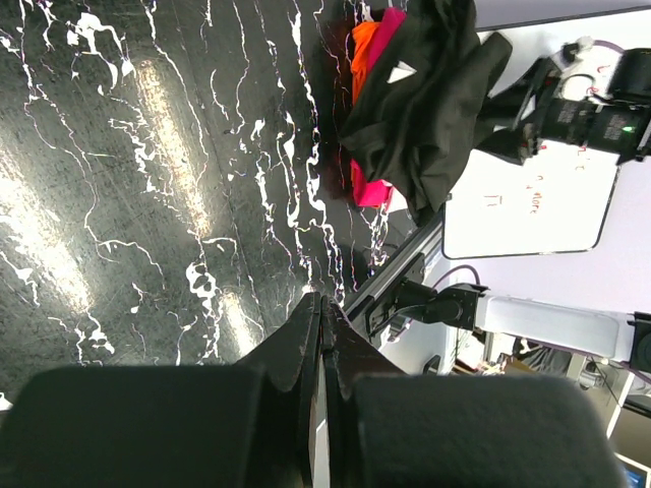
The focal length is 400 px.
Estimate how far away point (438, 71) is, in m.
0.443
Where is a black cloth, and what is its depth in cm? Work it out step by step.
Pixel: (412, 131)
Edges: (377, 179), (477, 34)
Size in pixels = √((477 − 377)² + (179 − 34)²) = 176 px
Actual size ≈ 20.2 cm
Distance from the camera = focal length × actual size ÷ size in pixels = 400 × 20.2 ÷ 176 = 45.9 cm
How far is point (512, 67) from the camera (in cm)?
59.1
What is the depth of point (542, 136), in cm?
54.7
